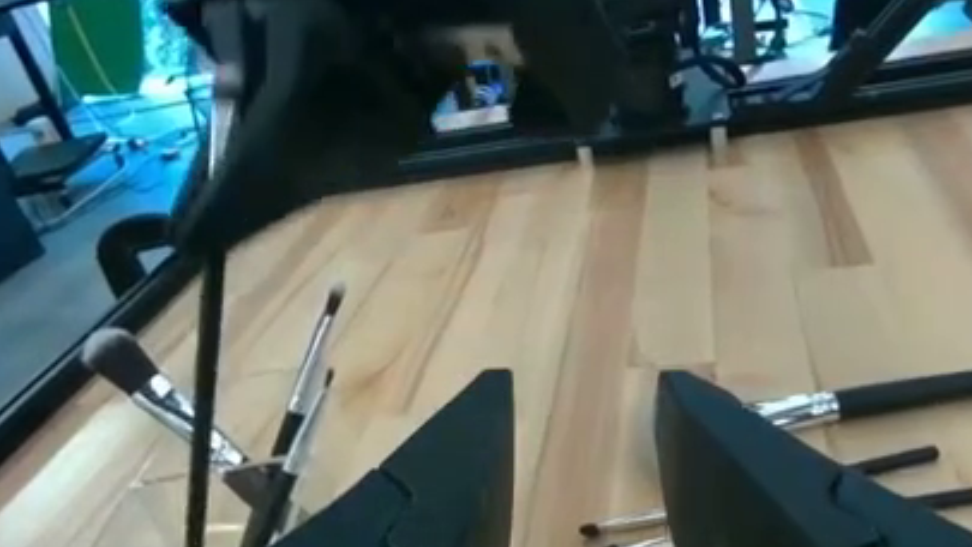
If this image were rotated 180 degrees, which side of the silver ferrule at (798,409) would the gripper be on, right or left?
Answer: right
If I flick the silver ferrule sideways toward whichever left-or-right border of the image is farthest, does it go right or left?
Answer: left
Pushing it away from the image centre, which direction does the handle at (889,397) go: left or right?
Answer: right
